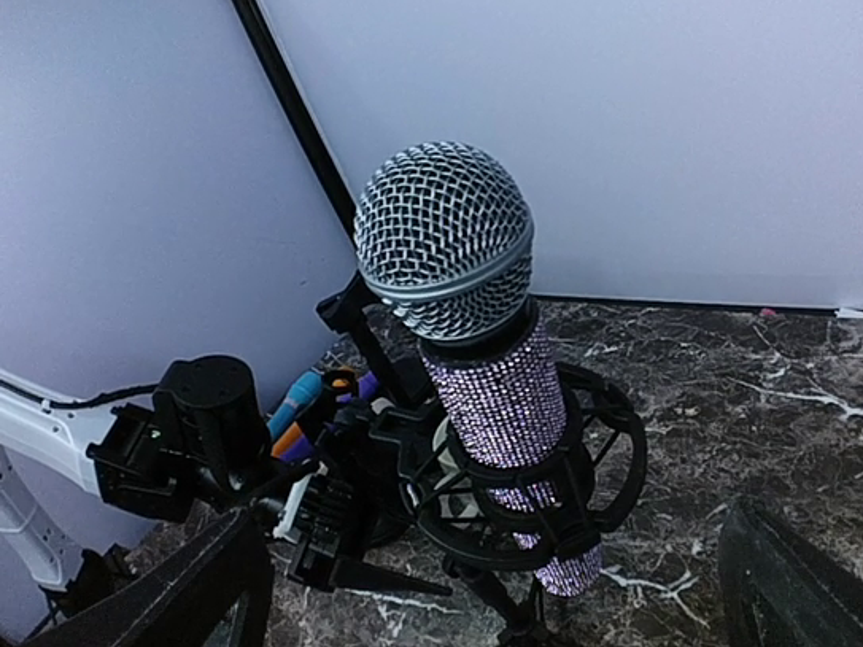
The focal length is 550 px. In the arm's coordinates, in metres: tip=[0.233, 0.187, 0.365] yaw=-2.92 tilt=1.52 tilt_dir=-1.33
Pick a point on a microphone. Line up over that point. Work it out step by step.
Microphone: pixel (442, 228)
Where the gripper would land: below the picture
Offset right in the picture ≈ -0.003 m
Offset up in the picture ≈ 0.071 m
Picture right, in the arm's axes = (cos(yaw), sin(yaw)) = (cos(-2.92), sin(-2.92)) = (-0.976, -0.220)
Picture up, in the arm's axes = (-sin(yaw), cos(yaw)) = (0.220, -0.976)
Move = offset right × picture right + offset up × picture up = -0.003 × (-0.976, -0.220) + 0.071 × (0.220, -0.976) = (0.019, -0.069) m
Goal = tip + move = (0.233, 0.187) + (0.019, -0.069) = (0.252, 0.118) m
Length of the move = √(0.019² + (-0.069)²) = 0.072 m
Lined up before moving (within 0.02 m)? 0.072 ≥ 0.02, so no
